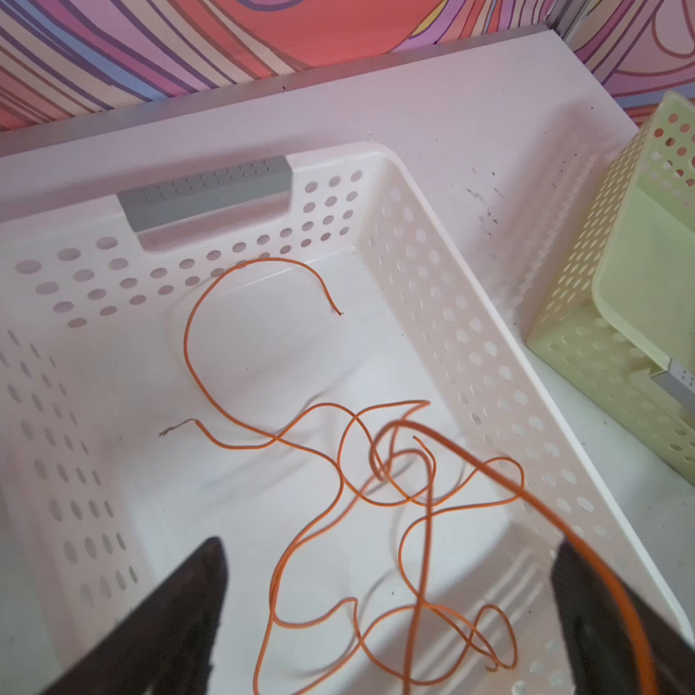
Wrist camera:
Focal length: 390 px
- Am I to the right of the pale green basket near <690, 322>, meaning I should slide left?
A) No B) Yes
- A)
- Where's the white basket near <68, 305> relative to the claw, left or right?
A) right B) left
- B)
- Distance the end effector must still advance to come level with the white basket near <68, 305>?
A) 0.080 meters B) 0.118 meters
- B)
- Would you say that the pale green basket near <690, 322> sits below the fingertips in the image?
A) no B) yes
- A)
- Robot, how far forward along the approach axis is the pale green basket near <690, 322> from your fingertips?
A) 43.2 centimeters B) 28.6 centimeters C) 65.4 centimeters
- B)
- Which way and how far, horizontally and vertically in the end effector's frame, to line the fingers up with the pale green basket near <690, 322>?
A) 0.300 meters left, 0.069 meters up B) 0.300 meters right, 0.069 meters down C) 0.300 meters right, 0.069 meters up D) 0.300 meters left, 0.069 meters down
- B)
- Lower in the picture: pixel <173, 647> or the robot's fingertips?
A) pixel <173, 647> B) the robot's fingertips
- A)
